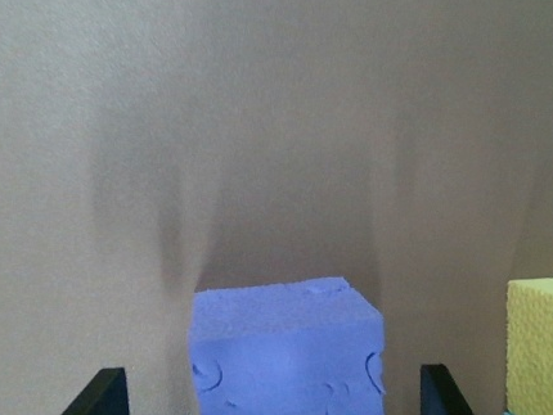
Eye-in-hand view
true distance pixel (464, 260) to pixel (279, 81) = 111 millimeters
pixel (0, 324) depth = 191 millimeters
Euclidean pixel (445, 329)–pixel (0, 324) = 178 millimeters
